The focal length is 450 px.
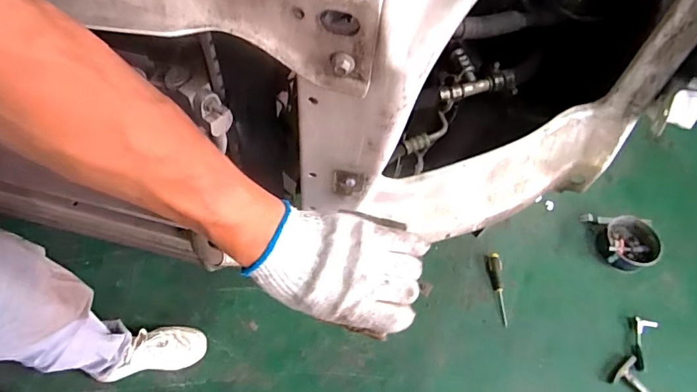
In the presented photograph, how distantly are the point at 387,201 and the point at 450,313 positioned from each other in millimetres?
840

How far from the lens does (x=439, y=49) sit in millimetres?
320

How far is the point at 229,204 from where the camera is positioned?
31.9 centimetres

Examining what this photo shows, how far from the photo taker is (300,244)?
0.37 metres

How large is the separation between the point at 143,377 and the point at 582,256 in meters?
1.26

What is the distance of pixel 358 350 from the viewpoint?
1.15 m

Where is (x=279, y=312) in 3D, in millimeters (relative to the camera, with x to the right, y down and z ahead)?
(-184, 311, 1207)

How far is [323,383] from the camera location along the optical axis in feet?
3.73

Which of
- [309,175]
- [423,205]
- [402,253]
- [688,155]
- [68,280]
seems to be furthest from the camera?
[688,155]

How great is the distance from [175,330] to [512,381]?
2.890ft

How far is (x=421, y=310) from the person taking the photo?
1.25 metres

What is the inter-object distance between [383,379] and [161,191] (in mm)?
984

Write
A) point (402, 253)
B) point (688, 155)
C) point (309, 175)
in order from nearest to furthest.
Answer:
point (402, 253), point (309, 175), point (688, 155)

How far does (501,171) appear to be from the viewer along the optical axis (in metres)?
0.55

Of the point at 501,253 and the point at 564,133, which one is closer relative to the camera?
the point at 564,133

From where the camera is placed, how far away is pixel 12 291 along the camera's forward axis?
0.56 m

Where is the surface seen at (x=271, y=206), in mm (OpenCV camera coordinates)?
(-61, 8, 356)

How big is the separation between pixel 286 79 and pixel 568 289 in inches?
44.63

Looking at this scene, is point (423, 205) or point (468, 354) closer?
point (423, 205)

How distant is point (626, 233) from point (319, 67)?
1.35m

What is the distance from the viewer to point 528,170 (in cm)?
56.3

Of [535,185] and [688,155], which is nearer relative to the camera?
[535,185]

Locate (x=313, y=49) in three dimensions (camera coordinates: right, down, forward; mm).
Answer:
(-24, -102, 313)
